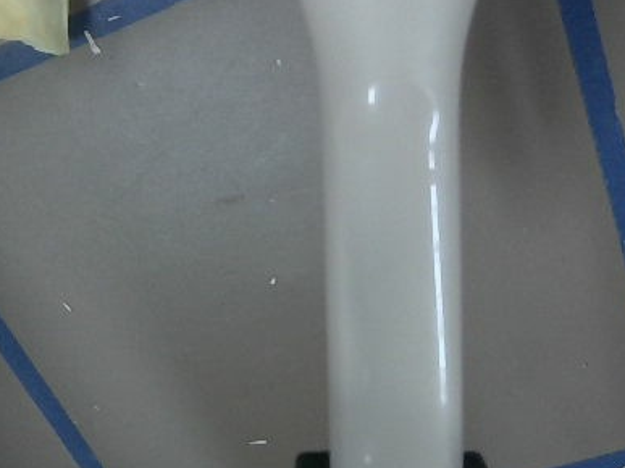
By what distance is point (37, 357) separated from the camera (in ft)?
0.993

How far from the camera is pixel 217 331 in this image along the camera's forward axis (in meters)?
0.292

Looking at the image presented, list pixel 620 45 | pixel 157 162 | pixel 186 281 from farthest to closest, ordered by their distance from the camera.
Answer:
pixel 186 281
pixel 157 162
pixel 620 45

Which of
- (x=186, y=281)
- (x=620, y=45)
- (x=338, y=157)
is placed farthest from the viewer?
(x=186, y=281)

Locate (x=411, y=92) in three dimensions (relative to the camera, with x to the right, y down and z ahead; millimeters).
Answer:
(16, -23, 119)

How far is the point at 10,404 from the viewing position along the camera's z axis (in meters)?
0.314

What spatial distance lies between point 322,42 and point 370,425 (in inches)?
2.53

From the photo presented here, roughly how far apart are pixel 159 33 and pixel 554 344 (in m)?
0.182

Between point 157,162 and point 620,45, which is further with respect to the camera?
point 157,162

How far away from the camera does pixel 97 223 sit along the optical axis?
0.900ft

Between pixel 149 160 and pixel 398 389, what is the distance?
163 millimetres

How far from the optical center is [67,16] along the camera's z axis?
0.762 ft

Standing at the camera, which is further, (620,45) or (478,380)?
(478,380)

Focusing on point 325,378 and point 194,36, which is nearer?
point 194,36

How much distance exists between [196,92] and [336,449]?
15.4cm

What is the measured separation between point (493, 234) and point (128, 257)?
0.134m

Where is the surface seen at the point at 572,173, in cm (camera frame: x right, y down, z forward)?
(8.9, -2.1, 25.4)

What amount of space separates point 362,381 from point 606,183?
164 millimetres

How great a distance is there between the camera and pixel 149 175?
0.868 ft

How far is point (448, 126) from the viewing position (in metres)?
0.122

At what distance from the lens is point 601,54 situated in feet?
0.773

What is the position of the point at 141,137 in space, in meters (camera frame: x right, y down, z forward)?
(-0.059, -0.033, 0.259)

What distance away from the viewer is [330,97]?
125 millimetres
